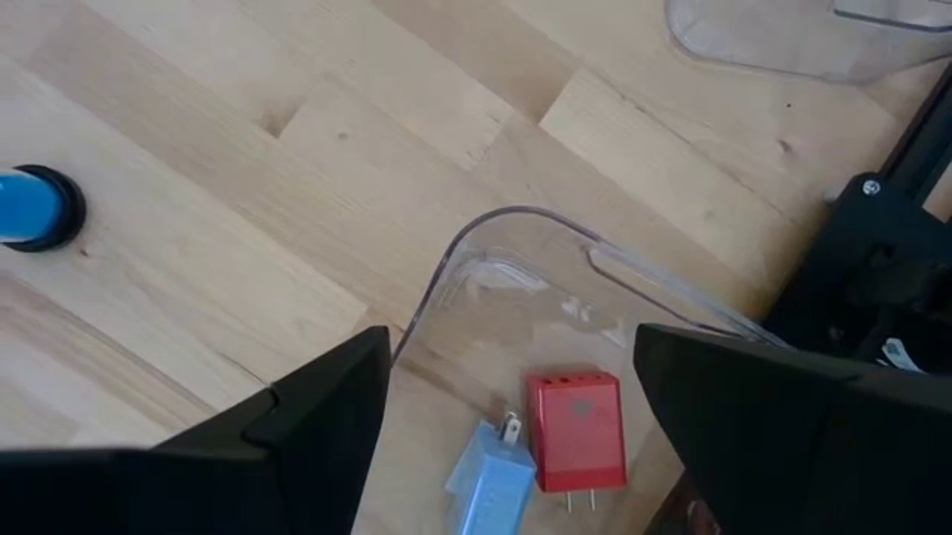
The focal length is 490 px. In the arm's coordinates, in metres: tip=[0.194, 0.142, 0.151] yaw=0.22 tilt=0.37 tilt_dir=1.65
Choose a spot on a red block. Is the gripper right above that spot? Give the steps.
Red block: pixel (577, 431)
Where the gripper would land: (477, 301)
Offset right in the picture: about 0.051 m
Offset up in the picture: about -0.068 m
Picture right, in the arm's axes = (cos(yaw), sin(yaw)) = (cos(0.22), sin(0.22)) = (0.976, 0.218)
Picture up, in the arm's axes = (-sin(yaw), cos(yaw)) = (-0.218, 0.976)
Move = offset right * picture right + offset up * picture up = 0.051 * (0.976, 0.218) + (-0.068) * (-0.218, 0.976) = (0.065, -0.055) m
New position = tip + move = (0.194, 0.142) + (0.065, -0.055) = (0.259, 0.087) m
Distance to move = sqrt(0.065^2 + (-0.055)^2) = 0.085 m
Lined up (within 0.02 m)? 0.085 >= 0.02, so no
